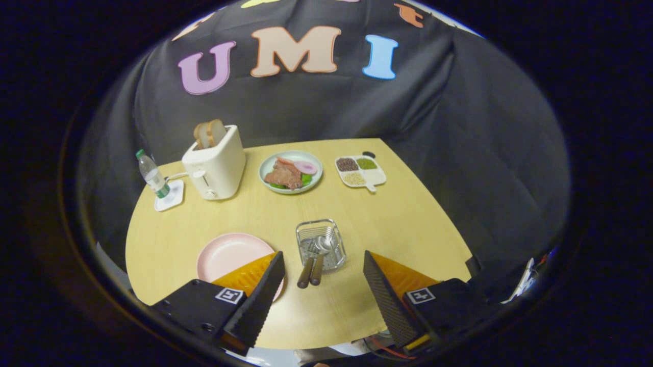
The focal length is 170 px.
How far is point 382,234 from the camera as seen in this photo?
1.323ft

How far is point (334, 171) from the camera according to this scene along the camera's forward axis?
57.3 centimetres

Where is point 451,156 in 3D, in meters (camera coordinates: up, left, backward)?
(0.217, -0.677, -0.733)

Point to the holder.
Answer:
(337, 259)

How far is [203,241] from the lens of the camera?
31.5 centimetres

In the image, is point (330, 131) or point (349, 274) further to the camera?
point (330, 131)

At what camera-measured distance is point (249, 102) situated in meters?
0.564

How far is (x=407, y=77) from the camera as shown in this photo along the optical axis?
55.9 centimetres

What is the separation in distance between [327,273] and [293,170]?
34.8 centimetres

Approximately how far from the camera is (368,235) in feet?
1.314

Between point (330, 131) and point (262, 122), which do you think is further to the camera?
point (330, 131)

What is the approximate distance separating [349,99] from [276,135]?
0.396m

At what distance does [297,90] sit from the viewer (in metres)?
0.577

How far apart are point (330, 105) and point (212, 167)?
0.578m

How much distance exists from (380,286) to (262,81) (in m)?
0.787

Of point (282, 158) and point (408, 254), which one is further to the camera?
point (282, 158)

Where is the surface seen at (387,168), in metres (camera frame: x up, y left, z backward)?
(0.097, -0.228, -0.623)

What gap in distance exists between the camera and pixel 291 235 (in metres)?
0.381
